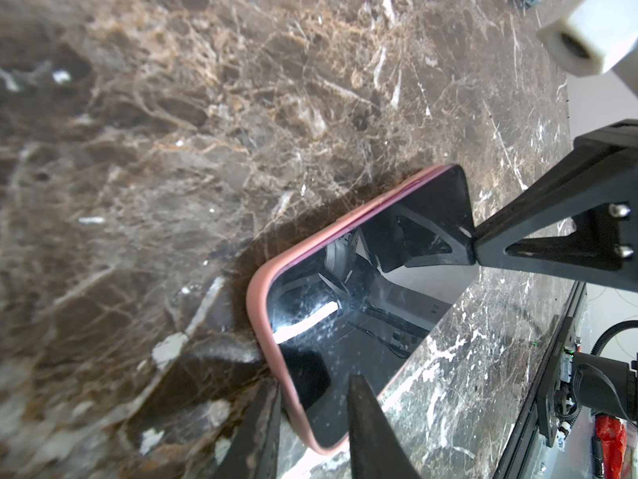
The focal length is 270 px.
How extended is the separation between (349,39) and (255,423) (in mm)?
149

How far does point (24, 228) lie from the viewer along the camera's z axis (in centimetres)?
5.9

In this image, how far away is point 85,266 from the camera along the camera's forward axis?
2.58 inches

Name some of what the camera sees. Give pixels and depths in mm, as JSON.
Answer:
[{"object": "pink phone case", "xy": [262, 316], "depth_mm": 86}]

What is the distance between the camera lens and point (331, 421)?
10.0cm

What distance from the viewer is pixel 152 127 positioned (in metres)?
0.075

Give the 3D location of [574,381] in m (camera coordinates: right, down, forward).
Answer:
(0.323, 0.167, 0.346)

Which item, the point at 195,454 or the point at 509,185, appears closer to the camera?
the point at 195,454

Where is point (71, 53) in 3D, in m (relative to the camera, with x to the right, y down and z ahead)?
(-0.061, -0.043, 0.064)

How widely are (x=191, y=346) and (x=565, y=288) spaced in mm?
578

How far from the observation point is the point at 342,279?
0.105 meters

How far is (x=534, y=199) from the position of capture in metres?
0.155

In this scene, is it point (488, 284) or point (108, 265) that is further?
point (488, 284)

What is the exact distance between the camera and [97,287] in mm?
67

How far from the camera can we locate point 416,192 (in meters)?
0.135

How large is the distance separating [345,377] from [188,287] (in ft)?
0.217

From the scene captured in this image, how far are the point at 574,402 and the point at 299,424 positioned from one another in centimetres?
45.2
